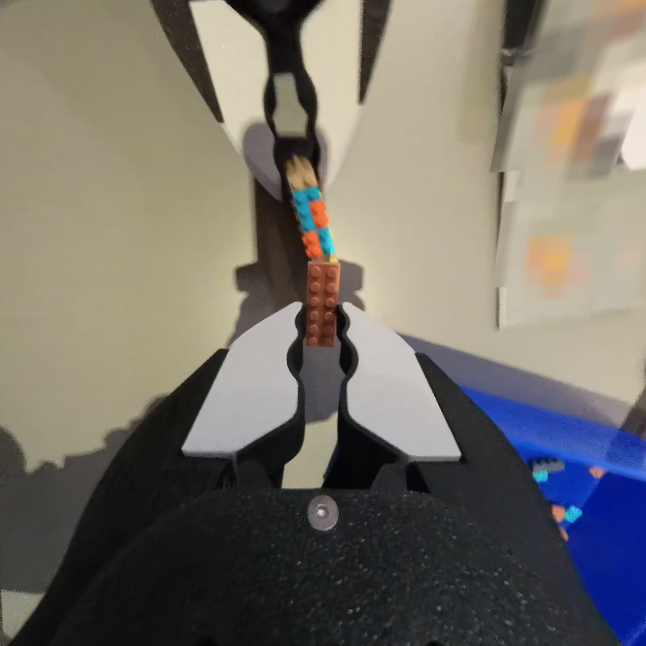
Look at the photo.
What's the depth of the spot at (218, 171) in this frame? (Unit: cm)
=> ~19 centimetres
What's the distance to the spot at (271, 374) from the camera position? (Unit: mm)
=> ~85 millimetres
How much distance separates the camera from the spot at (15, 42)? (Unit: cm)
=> ~16 centimetres
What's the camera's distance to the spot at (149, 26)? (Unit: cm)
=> ~17 centimetres
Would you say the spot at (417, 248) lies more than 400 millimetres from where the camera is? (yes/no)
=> no
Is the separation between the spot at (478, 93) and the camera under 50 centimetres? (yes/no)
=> yes
